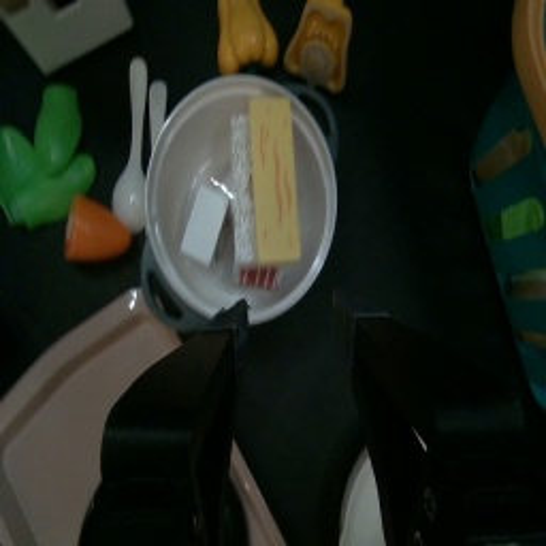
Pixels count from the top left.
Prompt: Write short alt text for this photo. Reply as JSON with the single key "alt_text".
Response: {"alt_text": "Overhead view from a gripper of toy kitchen items on a dark surface, including a round pale container holding block-shaped pieces"}

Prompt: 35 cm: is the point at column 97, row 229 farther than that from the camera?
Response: nope

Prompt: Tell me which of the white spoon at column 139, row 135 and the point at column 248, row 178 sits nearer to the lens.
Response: the point at column 248, row 178

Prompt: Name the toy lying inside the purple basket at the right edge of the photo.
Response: The basket is teal, not purple; a bright green item shows through it.

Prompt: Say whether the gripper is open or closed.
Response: Open

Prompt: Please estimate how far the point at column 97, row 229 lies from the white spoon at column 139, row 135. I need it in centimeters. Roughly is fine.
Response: approx. 6 cm

